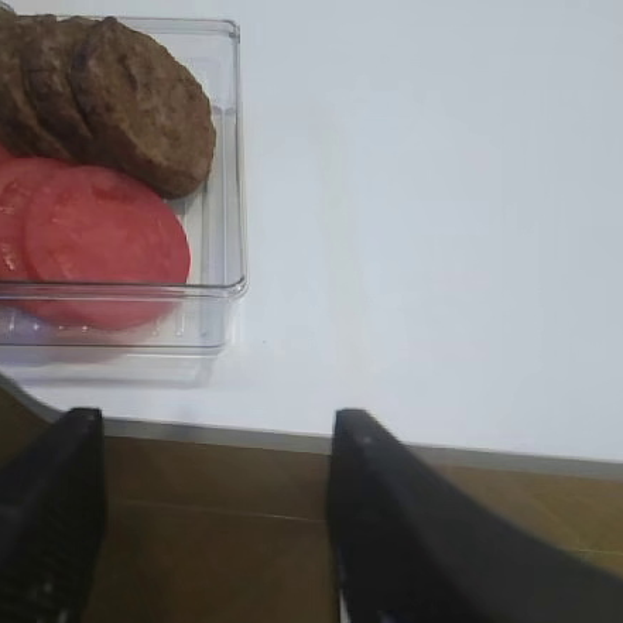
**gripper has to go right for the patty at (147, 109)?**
No.

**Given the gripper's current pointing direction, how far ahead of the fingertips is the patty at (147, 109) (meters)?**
0.256 meters.

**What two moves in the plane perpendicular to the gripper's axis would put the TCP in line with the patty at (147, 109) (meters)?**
0.035 meters left, 0.038 meters up.

